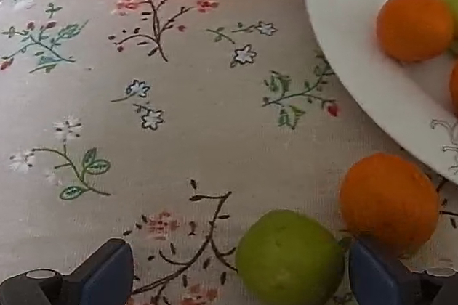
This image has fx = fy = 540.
The width across the green fruit at column 289, row 260 works out to 1.3 inches.
Of the green fruit at column 289, row 260 and the floral cloth at column 88, row 103, the camera is farther from the floral cloth.
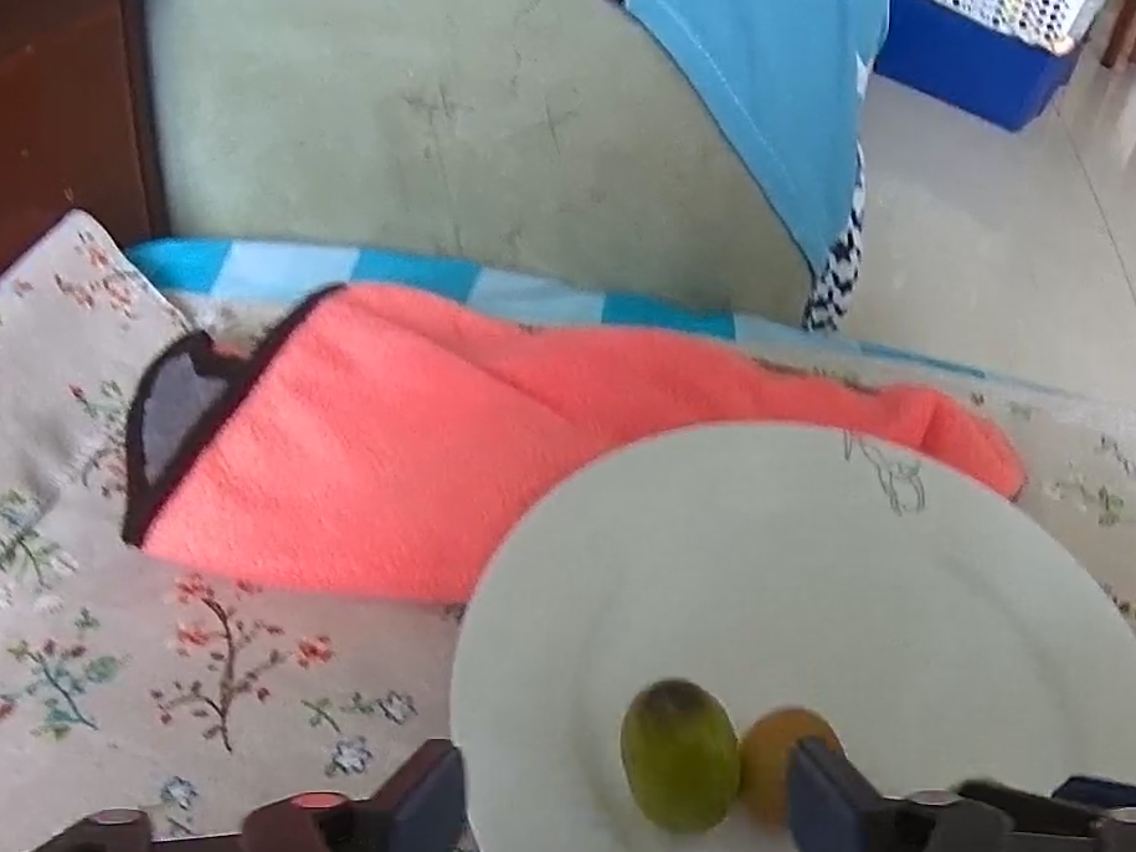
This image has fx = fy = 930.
Of the plate at column 832, row 570 and the green fruit at column 680, row 750, the camera is farther from the plate.
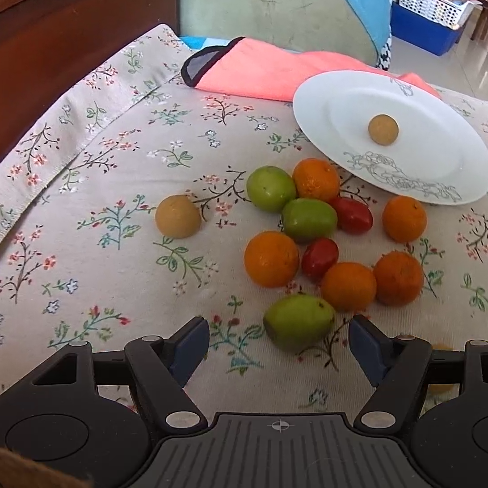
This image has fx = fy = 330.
Of the green fruit at column 297, row 321 and the white plate at column 438, row 160, the camera is farther from the white plate.
